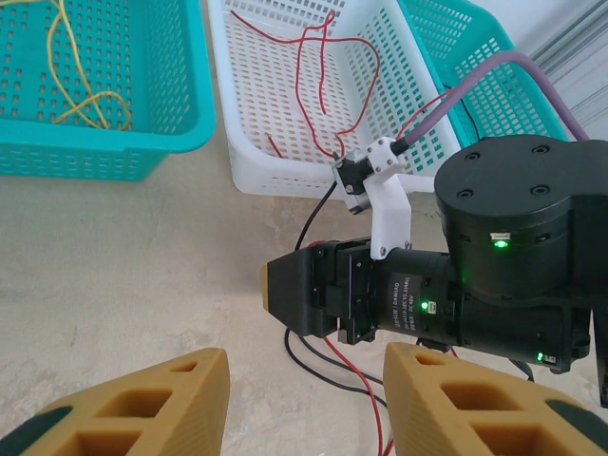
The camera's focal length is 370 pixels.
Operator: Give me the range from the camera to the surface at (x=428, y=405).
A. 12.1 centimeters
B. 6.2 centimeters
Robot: B.
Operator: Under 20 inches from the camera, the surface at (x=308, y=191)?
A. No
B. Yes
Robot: B.
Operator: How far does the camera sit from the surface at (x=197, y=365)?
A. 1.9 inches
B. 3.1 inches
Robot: B.
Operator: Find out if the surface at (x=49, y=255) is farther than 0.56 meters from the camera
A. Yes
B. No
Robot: B.
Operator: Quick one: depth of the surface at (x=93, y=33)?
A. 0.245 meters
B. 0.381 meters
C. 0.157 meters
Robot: B.
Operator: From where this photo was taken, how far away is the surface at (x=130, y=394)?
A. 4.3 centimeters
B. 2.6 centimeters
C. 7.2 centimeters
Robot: C.
